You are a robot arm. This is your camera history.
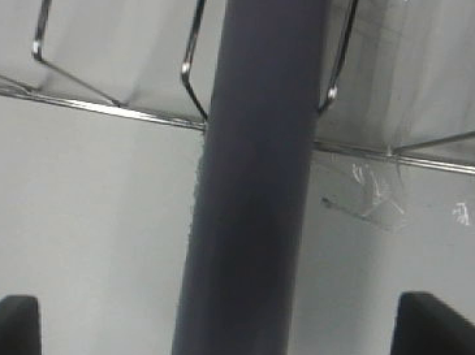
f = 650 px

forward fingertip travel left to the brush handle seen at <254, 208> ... 61 mm.
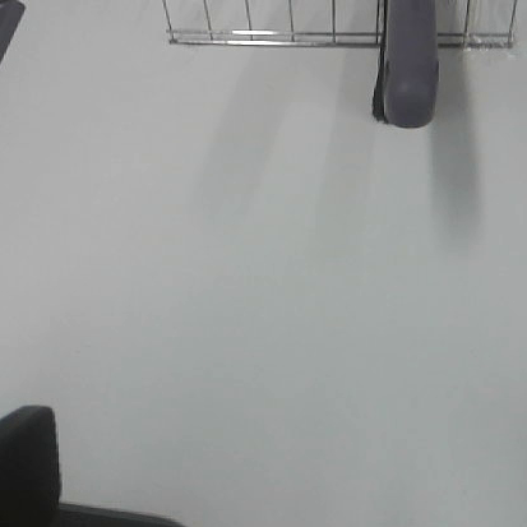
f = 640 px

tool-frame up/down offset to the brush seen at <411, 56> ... Up 64 mm.
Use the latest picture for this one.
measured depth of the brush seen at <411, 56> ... 314 mm.
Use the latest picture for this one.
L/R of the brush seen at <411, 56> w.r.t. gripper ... Right.
